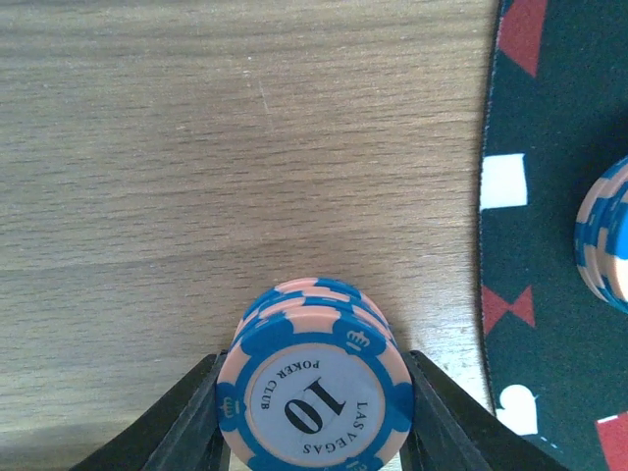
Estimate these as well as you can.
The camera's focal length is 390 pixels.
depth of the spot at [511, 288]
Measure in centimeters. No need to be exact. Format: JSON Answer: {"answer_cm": 9}
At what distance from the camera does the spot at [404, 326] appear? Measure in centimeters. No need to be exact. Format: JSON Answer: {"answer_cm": 9}
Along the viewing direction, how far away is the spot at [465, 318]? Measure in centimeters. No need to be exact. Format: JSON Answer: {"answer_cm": 9}
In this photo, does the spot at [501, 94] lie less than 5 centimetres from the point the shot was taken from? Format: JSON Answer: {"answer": false}
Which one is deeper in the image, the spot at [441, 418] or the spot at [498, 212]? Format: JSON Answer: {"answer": "spot at [498, 212]"}
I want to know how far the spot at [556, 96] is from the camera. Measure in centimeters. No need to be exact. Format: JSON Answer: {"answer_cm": 8}
